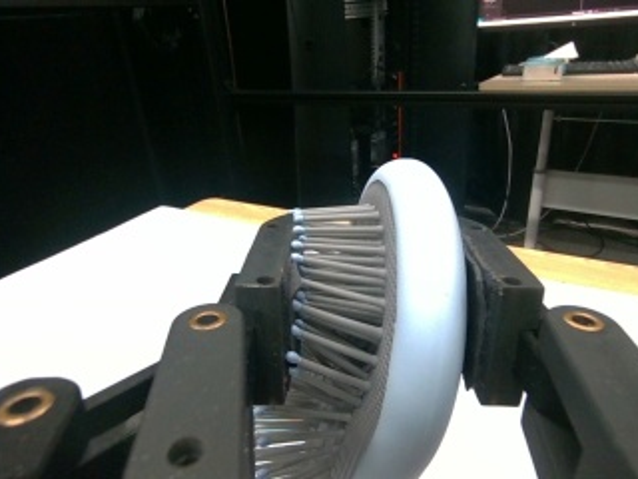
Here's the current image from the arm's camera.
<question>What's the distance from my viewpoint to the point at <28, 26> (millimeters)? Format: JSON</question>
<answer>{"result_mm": 1101}</answer>
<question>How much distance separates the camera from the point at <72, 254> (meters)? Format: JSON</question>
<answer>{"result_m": 0.586}</answer>
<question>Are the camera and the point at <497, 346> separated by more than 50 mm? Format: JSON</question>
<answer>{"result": true}</answer>
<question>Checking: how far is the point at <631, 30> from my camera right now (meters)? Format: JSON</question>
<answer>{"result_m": 1.344}</answer>
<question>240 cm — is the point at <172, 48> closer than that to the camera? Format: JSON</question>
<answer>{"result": true}</answer>
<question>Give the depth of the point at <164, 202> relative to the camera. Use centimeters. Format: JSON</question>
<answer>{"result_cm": 157.6}</answer>
